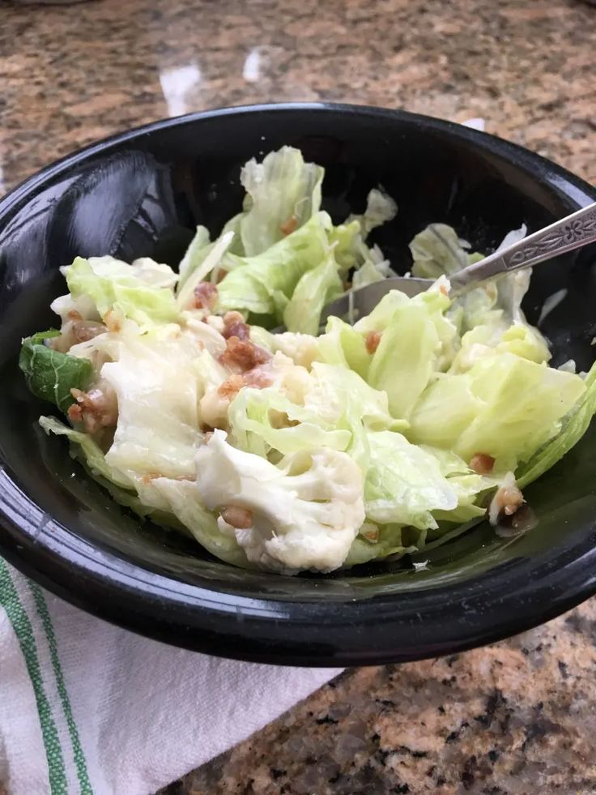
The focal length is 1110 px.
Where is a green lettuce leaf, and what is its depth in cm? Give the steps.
Location: (495, 408)
Opposite edges: (411, 424), (585, 390)
Apparent span = √((585 − 411)² + (424 − 390)²) = 177 px
Real span ≈ 5.4 cm
Distance = focal length × real span / apparent span = 1110 × 5.4 / 177 = 33.9 cm
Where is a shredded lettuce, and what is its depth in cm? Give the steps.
Location: (124, 289)
Opposite edges: (65, 271), (176, 307)
Apparent span = √((176 − 65)² + (307 − 271)²) = 117 px
Real span ≈ 3.8 cm
Distance = focal length × real span / apparent span = 1110 × 3.8 / 117 = 36.1 cm
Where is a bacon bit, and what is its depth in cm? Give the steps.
Location: (505, 500)
Opposite edges: (491, 523), (514, 478)
Apparent span = √((514 − 491)² + (523 − 478)²) = 51 px
Real span ≈ 1.5 cm
Distance = focal length × real span / apparent span = 1110 × 1.5 / 51 = 32.6 cm
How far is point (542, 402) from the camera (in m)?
0.332
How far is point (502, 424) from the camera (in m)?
0.338
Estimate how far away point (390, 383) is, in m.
0.362
